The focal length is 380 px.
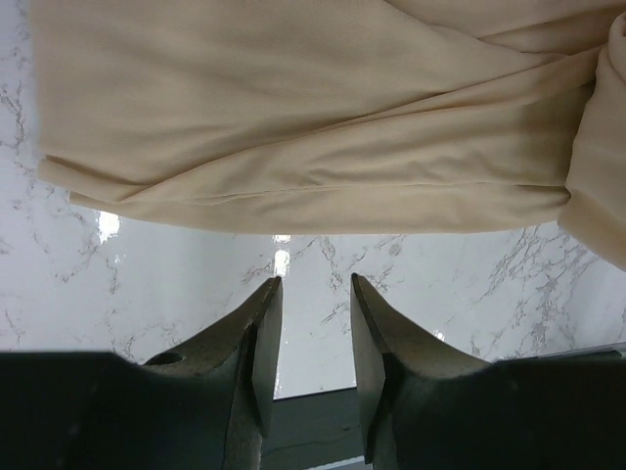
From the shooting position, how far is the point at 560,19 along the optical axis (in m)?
0.30

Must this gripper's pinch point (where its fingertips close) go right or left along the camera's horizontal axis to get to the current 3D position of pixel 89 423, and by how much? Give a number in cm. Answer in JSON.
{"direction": "left", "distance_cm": 1.8}

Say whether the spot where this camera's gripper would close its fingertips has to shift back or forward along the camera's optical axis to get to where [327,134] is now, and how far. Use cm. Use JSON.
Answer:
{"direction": "forward", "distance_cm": 11.7}

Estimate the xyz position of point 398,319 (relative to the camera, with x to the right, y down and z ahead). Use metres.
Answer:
(0.021, 0.021, 0.100)

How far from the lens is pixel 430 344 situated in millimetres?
83

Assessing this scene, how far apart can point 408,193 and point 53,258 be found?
0.27 m

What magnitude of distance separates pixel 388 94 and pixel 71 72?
0.648ft

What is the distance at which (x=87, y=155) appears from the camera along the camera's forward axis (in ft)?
0.77

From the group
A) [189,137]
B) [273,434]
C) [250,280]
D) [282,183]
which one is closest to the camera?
[189,137]

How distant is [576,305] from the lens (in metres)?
0.49

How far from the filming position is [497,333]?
462 mm

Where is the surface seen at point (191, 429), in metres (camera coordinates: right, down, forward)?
(-0.018, 0.028, 0.055)

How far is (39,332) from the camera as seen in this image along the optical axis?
0.28 m

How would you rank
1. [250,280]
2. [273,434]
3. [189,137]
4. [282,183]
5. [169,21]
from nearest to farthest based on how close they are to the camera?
[169,21], [189,137], [282,183], [250,280], [273,434]

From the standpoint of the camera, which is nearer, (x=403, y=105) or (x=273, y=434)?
(x=403, y=105)

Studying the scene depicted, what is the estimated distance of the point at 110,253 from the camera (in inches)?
10.65

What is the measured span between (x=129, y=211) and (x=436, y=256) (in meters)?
0.27

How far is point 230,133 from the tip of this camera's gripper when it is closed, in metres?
0.14

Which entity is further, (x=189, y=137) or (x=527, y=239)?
(x=527, y=239)

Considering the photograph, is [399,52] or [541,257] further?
[541,257]

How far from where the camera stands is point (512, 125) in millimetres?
316

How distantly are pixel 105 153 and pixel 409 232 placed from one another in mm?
244

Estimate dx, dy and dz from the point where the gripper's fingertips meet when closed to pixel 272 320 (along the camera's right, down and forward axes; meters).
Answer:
(-0.012, 0.006, -0.035)

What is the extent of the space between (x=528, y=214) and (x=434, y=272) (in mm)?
104

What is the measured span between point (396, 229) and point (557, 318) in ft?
1.00

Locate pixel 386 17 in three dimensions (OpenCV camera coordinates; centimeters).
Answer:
(4.5, -14.6, 25.1)

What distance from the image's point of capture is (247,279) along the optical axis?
316 millimetres
